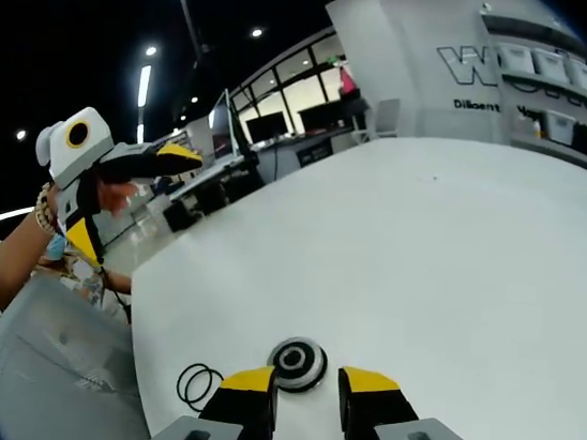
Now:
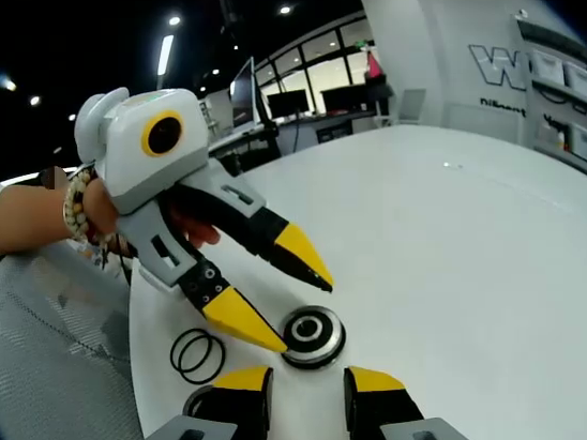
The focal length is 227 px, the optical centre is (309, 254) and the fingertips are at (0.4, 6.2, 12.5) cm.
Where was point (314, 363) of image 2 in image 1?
[300, 387]
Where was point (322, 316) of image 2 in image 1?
[305, 346]
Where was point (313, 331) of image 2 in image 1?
[297, 360]
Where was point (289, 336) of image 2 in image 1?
[278, 366]
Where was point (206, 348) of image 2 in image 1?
[208, 380]
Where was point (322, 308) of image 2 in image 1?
[306, 339]
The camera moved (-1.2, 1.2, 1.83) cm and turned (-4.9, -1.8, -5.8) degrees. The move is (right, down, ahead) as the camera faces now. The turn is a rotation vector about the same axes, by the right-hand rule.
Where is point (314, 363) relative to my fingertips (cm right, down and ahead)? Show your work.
In image 1: (300, 387)
Lens distortion: too large to triangulate
Depth by eye ≈ 12.2 cm
Right of the camera ≈ 0.3 cm
Down from the camera ≈ 6.4 cm
Offset = (right, down, depth) − fingertips = (0.3, 6.4, 12.2) − (0.4, 6.2, 12.5) = (-0.1, 0.2, -0.3) cm
Would the fingertips close on that exact spot? yes
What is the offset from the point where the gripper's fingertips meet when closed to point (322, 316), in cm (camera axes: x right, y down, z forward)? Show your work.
In image 1: (305, 346)
Lens distortion: small
With the camera's turn undone = (305, 346) rotated by (4.9, 1.8, 5.8) degrees = (304, 324)
Parallax in x = 304 − 322 = -18 px
Pixels from centre = 304 − 309 = -5 px
Depth = (focal length × move right − pixels from centre × move ahead) / parallax = (227 × (-1.2) − (-5) × 1.83) / (-18) = (-272.4 − (-9.15)) / (-18) = -263.25 / (-18) = 14.6 cm
Right of the camera = (x − centre x) × depth / focal length = (322 − 309) × 14.6 / 227 = 0.8 cm
Down from the camera = (y − centre y) × depth / focal length = (316 − 254) × 14.6 / 227 = 4.0 cm
Offset = (right, down, depth) − fingertips = (0.8, 4.0, 14.6) − (0.4, 6.2, 12.5) = (0.4, -2.2, 2.1) cm
Would the fingertips close on that exact spot? no
